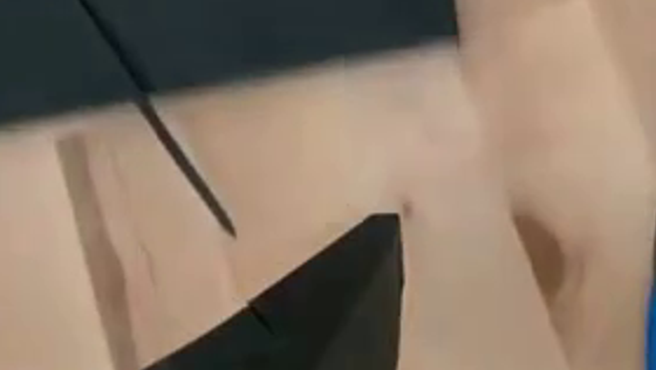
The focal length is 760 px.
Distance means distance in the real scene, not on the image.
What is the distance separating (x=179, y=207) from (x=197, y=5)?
2.51 inches

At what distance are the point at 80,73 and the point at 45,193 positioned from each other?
40 millimetres

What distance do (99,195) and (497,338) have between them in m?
0.133

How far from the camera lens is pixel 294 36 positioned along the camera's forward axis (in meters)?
0.237

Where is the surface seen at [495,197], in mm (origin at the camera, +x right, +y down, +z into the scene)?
(50, 4, 221)

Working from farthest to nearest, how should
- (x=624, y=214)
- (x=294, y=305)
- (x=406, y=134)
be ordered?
(x=406, y=134) > (x=624, y=214) > (x=294, y=305)

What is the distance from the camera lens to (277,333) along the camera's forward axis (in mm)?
76

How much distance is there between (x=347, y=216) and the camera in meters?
0.234

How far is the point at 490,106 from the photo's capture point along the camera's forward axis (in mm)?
223

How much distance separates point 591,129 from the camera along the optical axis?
0.214 metres

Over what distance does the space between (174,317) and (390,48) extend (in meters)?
0.105

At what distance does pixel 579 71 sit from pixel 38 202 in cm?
17.7

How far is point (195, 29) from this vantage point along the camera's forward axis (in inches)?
9.73

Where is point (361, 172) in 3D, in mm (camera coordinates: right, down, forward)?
(11, -4, 233)

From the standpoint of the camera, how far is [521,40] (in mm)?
221

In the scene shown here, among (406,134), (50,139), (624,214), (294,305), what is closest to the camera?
(294,305)

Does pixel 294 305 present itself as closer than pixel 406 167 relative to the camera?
Yes

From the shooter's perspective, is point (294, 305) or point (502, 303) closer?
point (294, 305)

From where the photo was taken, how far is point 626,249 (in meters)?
0.209

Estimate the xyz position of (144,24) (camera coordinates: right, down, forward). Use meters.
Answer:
(-0.058, -0.052, 0.252)

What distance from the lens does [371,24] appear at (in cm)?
23.0

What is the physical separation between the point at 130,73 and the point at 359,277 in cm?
18.2

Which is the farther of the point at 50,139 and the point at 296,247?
the point at 50,139
